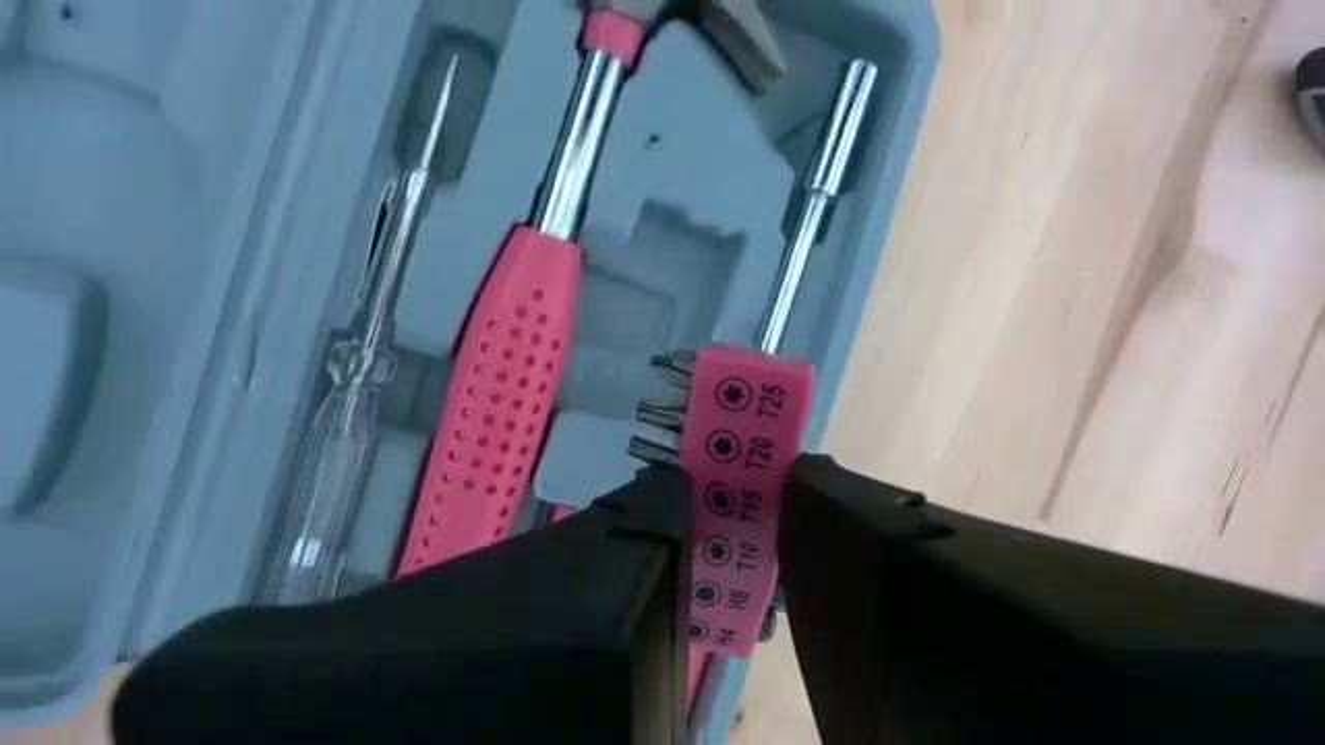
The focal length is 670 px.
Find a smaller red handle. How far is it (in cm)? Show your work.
Pixel: (512, 354)
Edges: (447, 397), (544, 427)
Span in the image = sqrt((544 - 447)**2 + (427 - 397)**2) = 102 px
True span ~ 2.1 cm
Distance from the camera = focal length * true span / span in the image = 670 * 2.1 / 102 = 13.8 cm
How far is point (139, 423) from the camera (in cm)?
13.3
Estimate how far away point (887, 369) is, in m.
0.191
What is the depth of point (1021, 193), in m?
0.197
